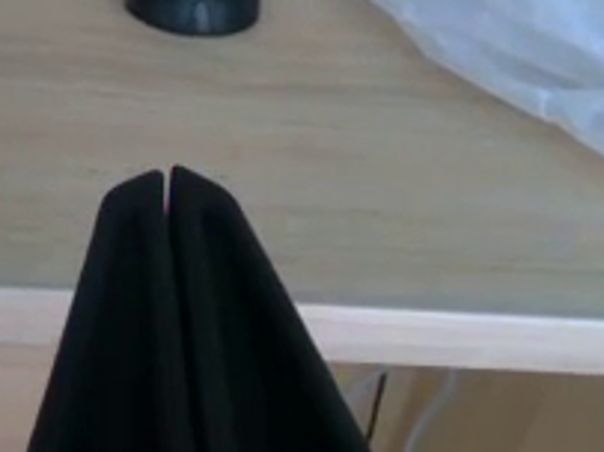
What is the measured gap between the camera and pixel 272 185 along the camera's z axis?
0.931 ft

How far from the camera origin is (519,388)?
0.76m

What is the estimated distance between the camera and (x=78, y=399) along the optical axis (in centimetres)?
7.9

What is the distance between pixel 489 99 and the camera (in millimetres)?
350

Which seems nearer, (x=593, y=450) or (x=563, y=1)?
(x=563, y=1)

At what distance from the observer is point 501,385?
78.3 centimetres

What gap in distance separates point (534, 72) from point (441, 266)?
3.91 inches

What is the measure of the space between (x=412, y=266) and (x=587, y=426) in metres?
0.46

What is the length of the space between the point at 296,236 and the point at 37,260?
0.228 feet

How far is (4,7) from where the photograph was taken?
1.161 ft

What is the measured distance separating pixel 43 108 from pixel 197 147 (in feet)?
0.17

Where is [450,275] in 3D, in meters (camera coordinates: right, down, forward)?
(0.036, 0.013, 0.262)

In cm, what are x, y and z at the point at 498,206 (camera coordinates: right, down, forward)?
(5.4, -0.5, 29.4)

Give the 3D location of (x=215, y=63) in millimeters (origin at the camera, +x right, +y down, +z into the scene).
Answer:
(-31, -57, 344)

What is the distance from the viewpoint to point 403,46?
1.237 ft

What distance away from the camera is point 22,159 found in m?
0.27

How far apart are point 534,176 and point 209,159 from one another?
3.86 inches

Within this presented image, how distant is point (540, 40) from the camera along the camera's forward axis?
1.097ft

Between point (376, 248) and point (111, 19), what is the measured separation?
0.15 meters
